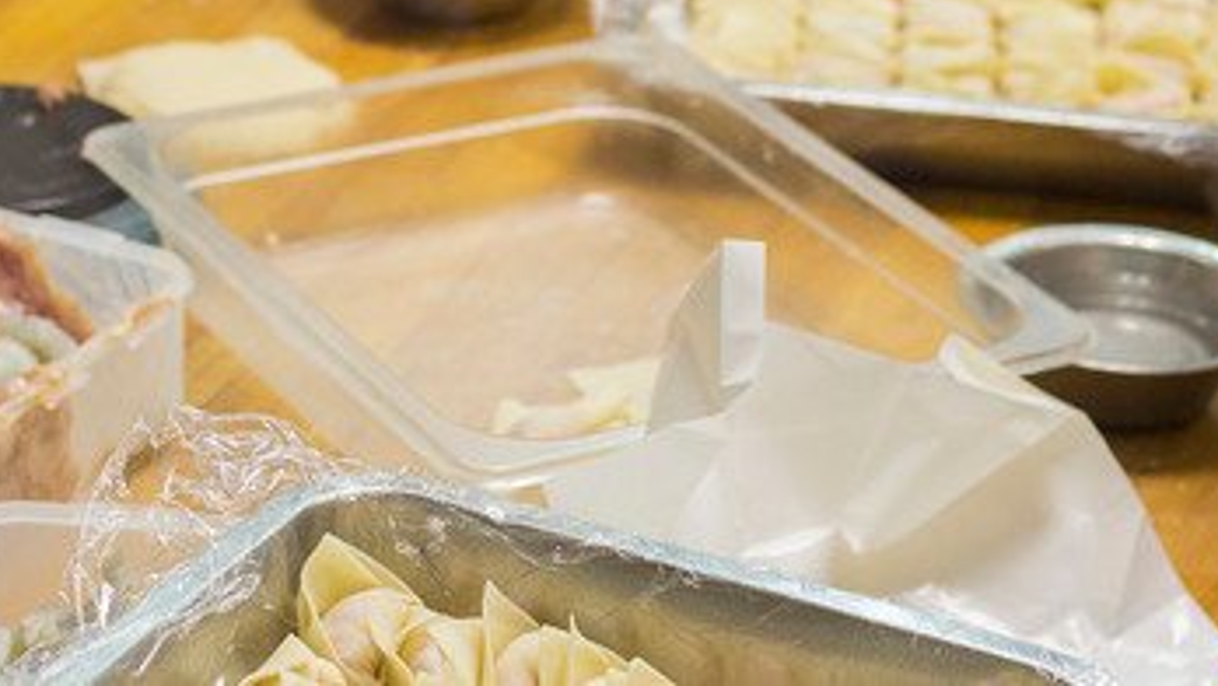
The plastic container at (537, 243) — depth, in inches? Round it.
around 66 in
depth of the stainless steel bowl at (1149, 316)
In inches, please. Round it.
around 66 in
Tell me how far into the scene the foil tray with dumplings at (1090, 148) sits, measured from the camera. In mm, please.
around 1754 mm
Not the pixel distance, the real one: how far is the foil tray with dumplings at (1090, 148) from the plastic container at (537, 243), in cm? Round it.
around 23 cm
